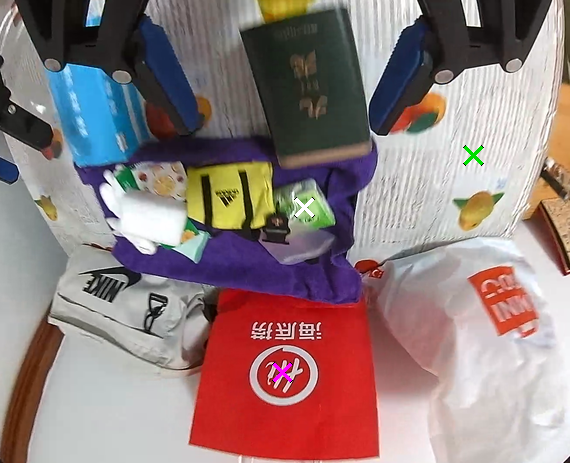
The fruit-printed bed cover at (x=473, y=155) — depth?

~0.247 metres

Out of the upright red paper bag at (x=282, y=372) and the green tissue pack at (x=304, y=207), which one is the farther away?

the upright red paper bag

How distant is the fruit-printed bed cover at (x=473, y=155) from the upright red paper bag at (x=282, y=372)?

~0.350 metres

